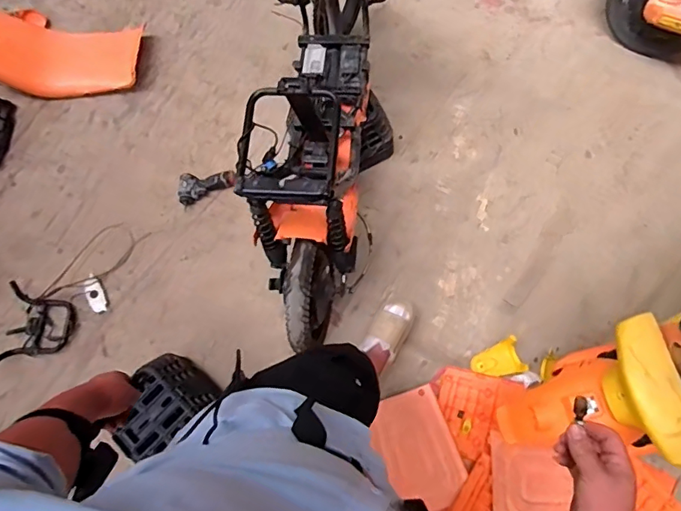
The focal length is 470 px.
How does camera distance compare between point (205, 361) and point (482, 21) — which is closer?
point (205, 361)

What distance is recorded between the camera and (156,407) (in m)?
1.35

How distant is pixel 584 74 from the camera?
184.0 cm

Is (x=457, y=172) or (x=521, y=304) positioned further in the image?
(x=457, y=172)

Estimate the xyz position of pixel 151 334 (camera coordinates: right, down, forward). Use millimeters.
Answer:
(-649, 275, 1684)

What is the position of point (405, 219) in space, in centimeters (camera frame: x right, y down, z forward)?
(24.3, -13.4, 170.8)

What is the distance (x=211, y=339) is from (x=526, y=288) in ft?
3.74

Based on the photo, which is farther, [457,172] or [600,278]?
[457,172]

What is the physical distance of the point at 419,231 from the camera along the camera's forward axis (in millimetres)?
1689

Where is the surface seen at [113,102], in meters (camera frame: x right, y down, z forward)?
(-0.913, -0.618, 1.983)

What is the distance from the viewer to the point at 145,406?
1.35 metres

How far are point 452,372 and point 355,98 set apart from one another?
953mm

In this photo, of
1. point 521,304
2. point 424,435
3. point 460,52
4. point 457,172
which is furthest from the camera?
point 460,52

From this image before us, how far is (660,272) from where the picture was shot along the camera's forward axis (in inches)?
63.96

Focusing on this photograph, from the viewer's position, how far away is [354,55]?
5.060ft

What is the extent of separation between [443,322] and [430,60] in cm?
113.8

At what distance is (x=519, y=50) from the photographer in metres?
1.94

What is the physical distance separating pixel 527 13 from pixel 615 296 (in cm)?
131.7

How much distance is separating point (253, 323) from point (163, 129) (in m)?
0.84

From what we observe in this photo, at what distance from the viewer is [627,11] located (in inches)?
70.78

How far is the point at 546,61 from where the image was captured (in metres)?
1.89

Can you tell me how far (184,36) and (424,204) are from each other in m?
1.28

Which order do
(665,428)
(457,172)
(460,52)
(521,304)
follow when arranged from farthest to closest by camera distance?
(460,52)
(457,172)
(521,304)
(665,428)
